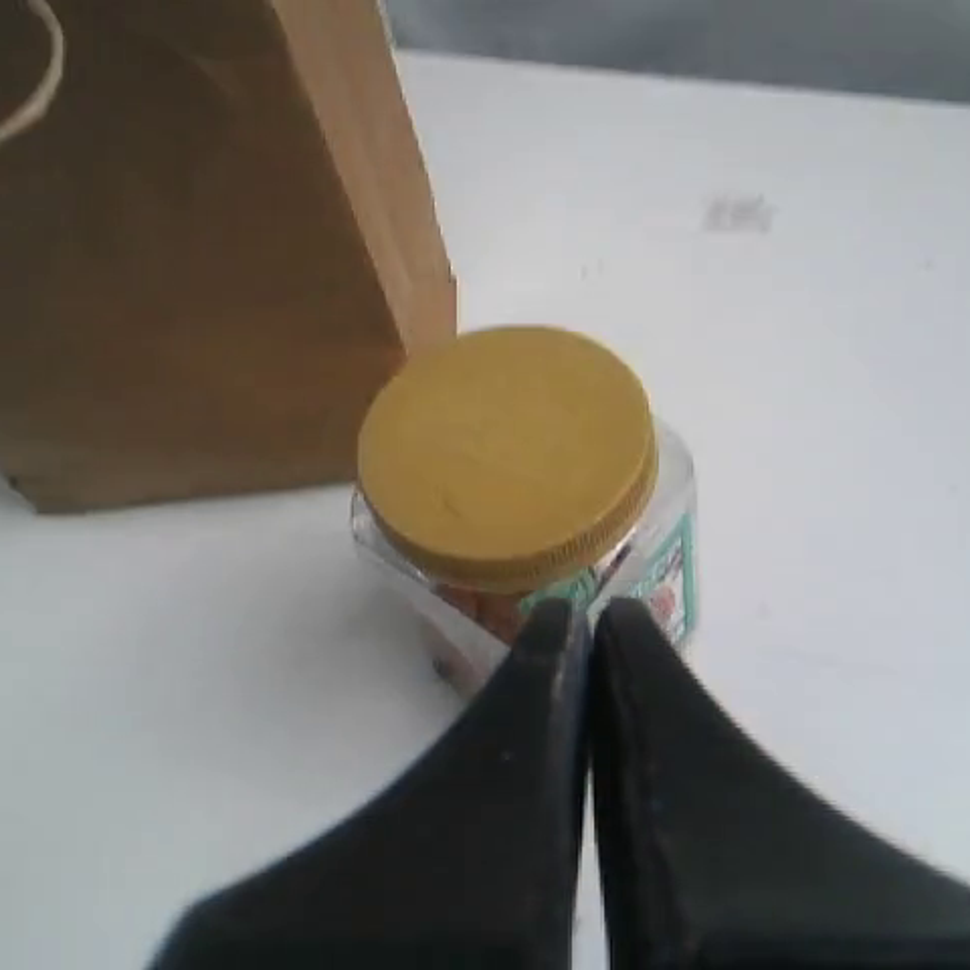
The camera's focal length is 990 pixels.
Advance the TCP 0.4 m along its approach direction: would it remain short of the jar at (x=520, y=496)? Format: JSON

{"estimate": false}

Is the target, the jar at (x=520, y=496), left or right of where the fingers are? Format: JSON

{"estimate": "left"}

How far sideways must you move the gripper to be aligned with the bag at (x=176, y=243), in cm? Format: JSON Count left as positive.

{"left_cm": 14.6}

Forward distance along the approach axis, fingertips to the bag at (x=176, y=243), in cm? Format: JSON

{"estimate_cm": 27.4}

